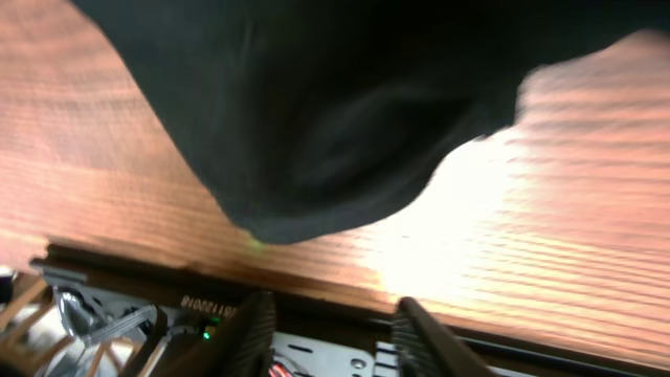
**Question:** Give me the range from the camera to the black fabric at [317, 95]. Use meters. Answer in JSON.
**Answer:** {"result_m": 0.119}

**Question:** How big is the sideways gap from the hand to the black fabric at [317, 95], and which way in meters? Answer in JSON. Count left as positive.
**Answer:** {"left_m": 0.006}

